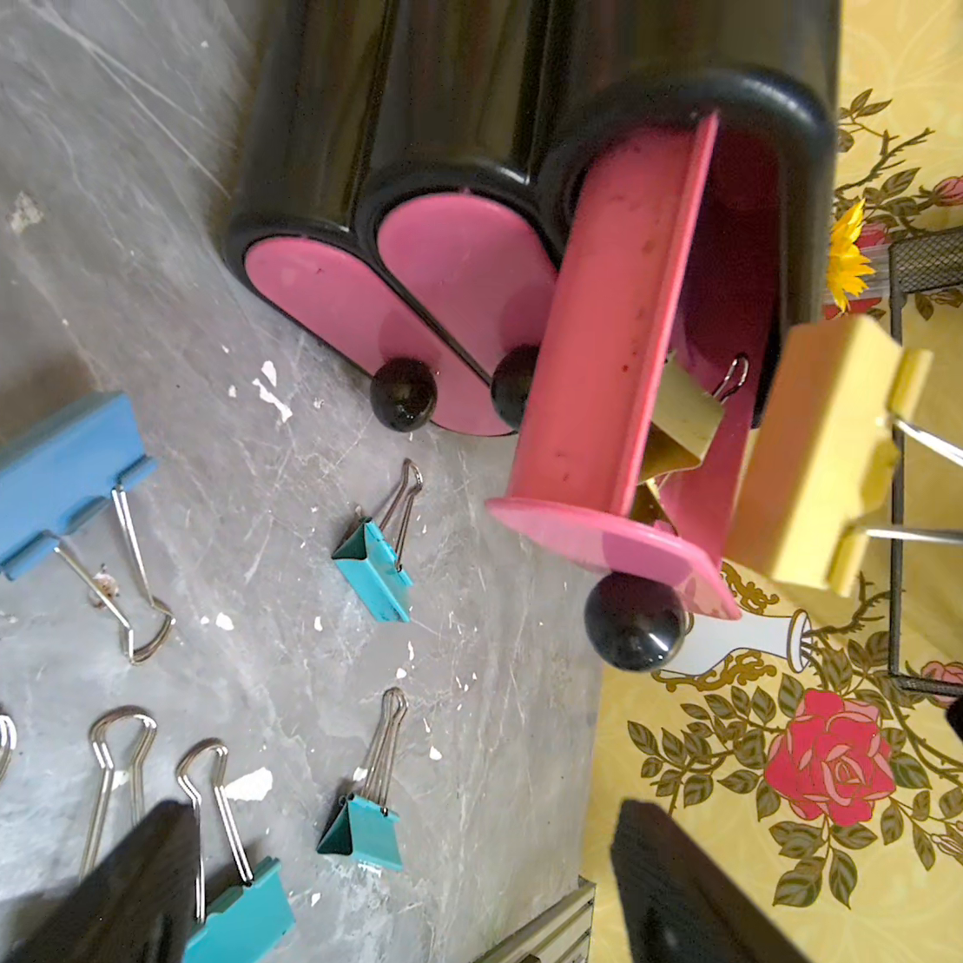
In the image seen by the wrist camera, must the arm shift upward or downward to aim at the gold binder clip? up
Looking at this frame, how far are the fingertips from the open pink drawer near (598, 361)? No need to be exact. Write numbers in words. ten centimetres
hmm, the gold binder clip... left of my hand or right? right
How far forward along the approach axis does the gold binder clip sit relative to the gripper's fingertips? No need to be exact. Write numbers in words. five centimetres
